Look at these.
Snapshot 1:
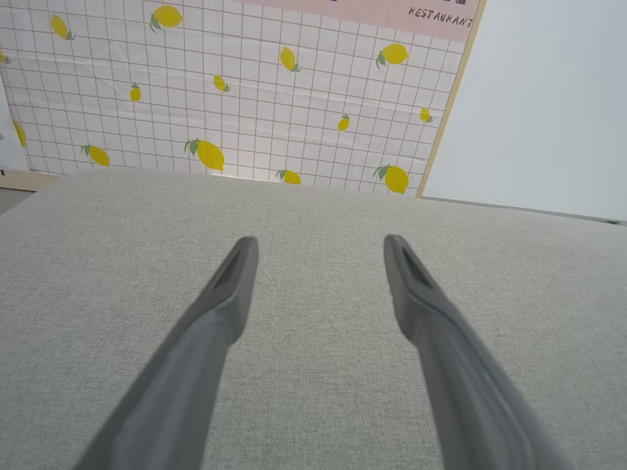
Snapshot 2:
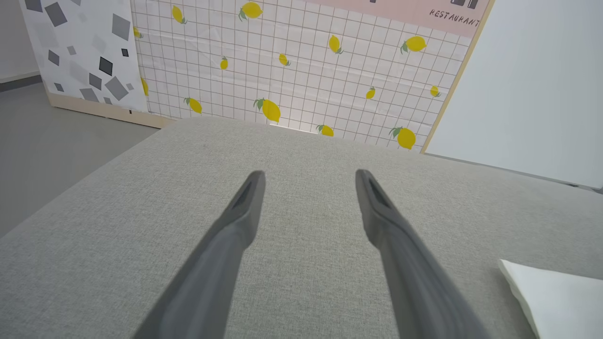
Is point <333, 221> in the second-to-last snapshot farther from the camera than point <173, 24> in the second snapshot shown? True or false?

False.

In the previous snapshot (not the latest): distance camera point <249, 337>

Approximately 9.5 inches.

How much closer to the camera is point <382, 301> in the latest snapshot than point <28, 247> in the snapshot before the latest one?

3.7 inches.

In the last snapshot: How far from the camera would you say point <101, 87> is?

Approximately 40.0 inches.

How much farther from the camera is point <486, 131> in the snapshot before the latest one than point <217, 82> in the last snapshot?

6.8 inches.

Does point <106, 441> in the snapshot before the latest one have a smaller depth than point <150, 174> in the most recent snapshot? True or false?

True.

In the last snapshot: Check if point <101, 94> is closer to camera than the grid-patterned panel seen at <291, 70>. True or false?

False.

